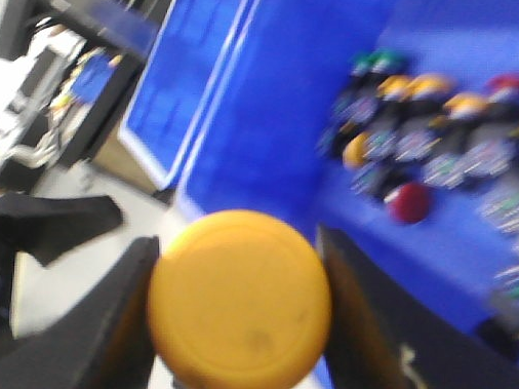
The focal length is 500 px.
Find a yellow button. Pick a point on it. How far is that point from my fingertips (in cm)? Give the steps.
Where the fingertips would meet: pixel (241, 270), depth: about 11.7 cm
Yellow button: pixel (239, 308), depth: about 9.8 cm
Forward = object depth - fingertip depth = 9.8 - 11.7 = -1.9 cm
Right of the fingertips: about -0.1 cm
Down from the fingertips: about 0.2 cm
Straight-line distance = sqrt(forward^2 + right^2 + down^2) = sqrt((-1.9)^2 + (-0.1)^2 + 0.2^2) = 1.9 cm
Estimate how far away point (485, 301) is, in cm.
37.3
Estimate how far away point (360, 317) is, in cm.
8.5
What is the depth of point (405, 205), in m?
0.442
